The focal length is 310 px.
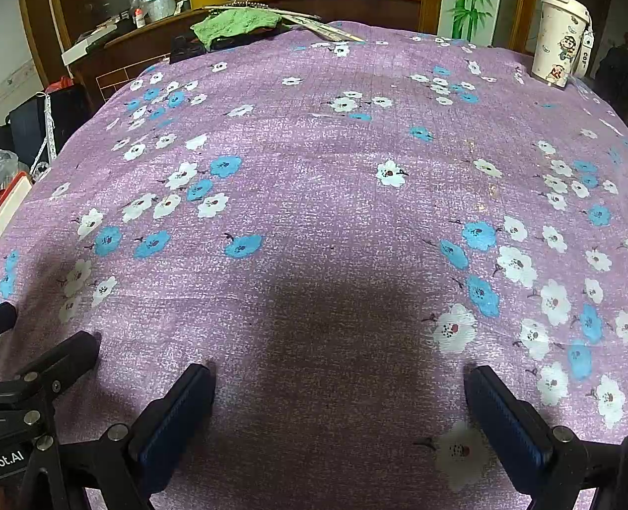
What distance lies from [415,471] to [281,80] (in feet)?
1.161

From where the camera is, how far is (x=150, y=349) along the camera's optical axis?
12.1 centimetres

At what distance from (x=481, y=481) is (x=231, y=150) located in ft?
0.794

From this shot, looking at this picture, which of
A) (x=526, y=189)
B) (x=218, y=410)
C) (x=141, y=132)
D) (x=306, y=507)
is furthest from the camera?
(x=141, y=132)

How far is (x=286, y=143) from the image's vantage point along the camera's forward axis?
0.682ft

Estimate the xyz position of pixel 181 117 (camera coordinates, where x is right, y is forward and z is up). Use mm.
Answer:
(-133, 263, 139)

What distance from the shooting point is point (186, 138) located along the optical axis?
23.3 centimetres

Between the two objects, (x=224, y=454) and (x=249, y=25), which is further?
(x=249, y=25)

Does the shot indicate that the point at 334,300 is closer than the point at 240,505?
No

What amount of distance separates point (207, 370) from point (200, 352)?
0.016m

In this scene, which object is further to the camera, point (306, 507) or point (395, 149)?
point (395, 149)

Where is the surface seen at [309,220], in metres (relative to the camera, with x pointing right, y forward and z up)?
(-0.002, 0.161, 0.019)

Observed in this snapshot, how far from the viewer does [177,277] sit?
0.473 feet

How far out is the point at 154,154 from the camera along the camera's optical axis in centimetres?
22.5

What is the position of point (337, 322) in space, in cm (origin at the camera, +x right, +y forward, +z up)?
(1.0, 12.4, -2.8)

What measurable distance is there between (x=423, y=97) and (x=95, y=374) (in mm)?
336

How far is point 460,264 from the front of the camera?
13.6cm

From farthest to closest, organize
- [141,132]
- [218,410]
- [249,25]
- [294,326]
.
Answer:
[249,25]
[141,132]
[294,326]
[218,410]

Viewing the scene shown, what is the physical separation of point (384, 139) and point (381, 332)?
0.486 ft

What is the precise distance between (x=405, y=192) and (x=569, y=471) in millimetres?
160

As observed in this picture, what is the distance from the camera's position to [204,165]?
0.203m

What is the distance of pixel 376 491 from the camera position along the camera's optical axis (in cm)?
8.2

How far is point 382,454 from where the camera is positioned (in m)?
0.090
